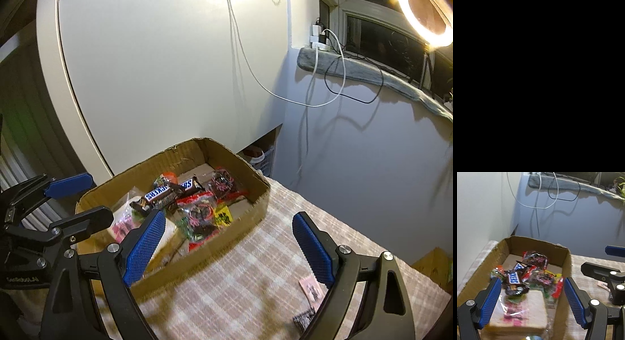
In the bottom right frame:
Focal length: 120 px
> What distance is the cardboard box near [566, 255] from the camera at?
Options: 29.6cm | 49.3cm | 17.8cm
29.6cm
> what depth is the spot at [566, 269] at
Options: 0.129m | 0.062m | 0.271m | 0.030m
0.271m
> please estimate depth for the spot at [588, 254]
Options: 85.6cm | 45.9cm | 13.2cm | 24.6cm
85.6cm
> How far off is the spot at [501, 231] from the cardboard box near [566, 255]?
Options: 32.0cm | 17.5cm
32.0cm
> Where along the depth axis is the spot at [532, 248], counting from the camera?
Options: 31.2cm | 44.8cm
31.2cm
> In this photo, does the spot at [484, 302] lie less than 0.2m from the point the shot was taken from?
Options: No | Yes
Yes
